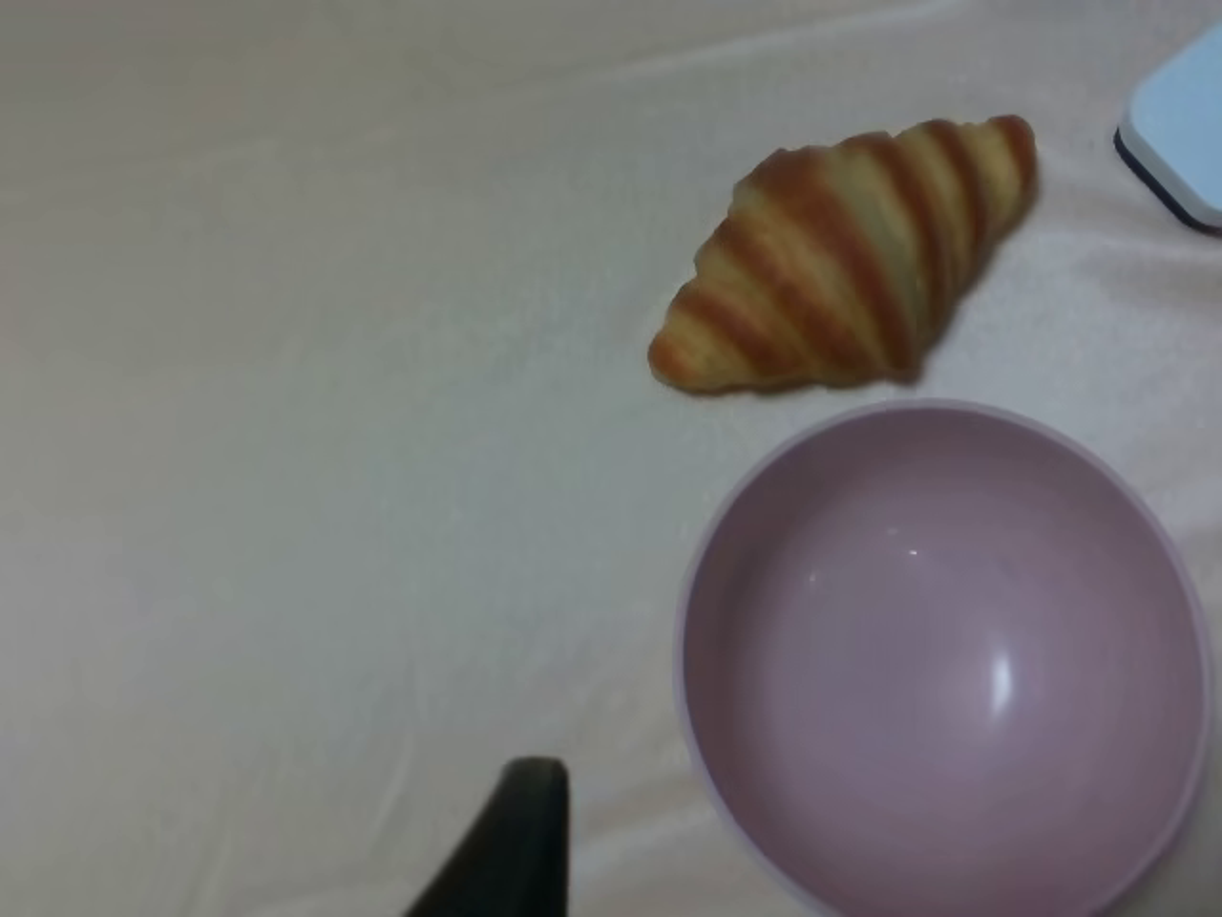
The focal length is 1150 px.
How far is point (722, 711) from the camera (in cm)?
34.1
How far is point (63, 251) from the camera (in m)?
0.420
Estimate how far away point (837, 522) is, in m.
0.365
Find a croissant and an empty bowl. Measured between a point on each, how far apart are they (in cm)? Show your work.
Croissant: at (850, 255), depth ≈ 36.5 cm
Empty bowl: at (946, 660), depth ≈ 36.6 cm
Difference across the image ≈ 13.1 cm
Depth difference = 36.6 - 36.5 = 0.1 cm
Straight-line distance = sqrt(difference across the image^2 + depth difference^2) = sqrt(13.1^2 + 0.1^2) = 13.1 cm
